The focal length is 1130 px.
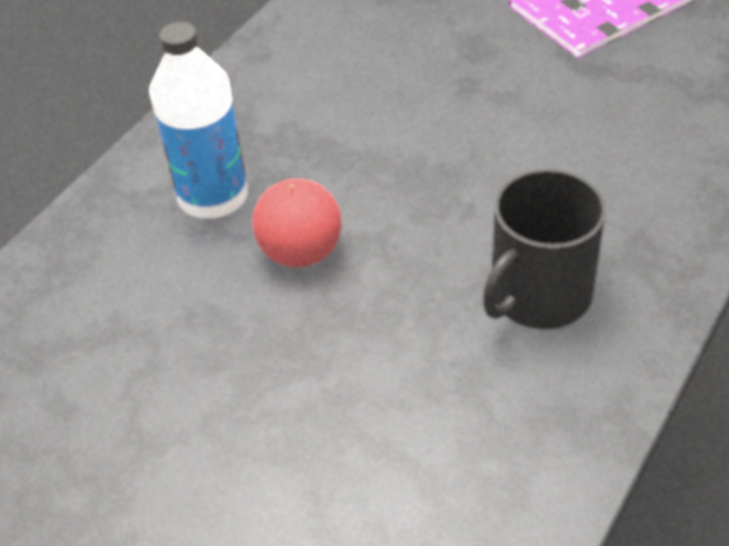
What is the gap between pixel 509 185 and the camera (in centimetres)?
94.1

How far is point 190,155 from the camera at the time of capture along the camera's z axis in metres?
1.020

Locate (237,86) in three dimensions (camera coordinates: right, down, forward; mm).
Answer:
(-135, -199, 1209)

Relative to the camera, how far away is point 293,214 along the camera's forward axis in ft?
3.214

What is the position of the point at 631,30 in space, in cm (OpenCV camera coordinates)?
(29.3, -26.7, 123.6)

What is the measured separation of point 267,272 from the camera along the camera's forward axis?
40.55 inches

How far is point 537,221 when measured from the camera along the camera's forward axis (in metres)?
0.992

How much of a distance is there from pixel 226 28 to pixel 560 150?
4.466 feet

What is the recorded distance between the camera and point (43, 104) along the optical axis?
220.1 cm

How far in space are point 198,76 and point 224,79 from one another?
0.105 ft

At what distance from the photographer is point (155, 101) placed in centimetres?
99.1

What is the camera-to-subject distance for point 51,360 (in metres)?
0.976
